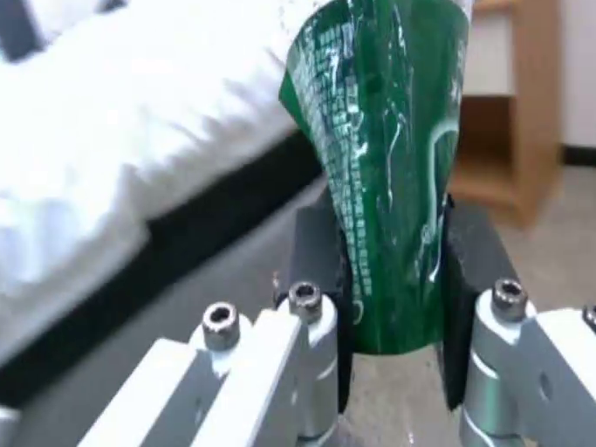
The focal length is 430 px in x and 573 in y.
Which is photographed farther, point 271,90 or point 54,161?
point 271,90

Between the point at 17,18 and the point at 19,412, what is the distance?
2202 mm

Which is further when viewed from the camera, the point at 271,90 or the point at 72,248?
the point at 271,90

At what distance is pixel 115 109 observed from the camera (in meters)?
0.762

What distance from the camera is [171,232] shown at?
34.87 inches

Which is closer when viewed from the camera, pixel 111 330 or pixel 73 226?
pixel 73 226

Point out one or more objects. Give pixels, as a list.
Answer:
- green bottle [381, 189]

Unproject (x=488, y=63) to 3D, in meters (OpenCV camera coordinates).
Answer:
(0.448, -0.283, 0.951)

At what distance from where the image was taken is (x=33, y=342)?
0.744m

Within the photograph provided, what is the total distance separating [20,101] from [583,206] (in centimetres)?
122.5

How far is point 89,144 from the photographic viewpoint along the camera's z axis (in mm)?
731

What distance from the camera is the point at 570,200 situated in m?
1.065

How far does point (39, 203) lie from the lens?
0.688m

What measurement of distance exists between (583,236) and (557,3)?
470 millimetres

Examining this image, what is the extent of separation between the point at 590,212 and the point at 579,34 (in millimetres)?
375

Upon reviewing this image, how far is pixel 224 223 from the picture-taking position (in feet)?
3.160

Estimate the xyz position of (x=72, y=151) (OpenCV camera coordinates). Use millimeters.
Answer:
(-359, -87, 718)

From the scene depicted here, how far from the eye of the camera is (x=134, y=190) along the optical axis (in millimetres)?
781
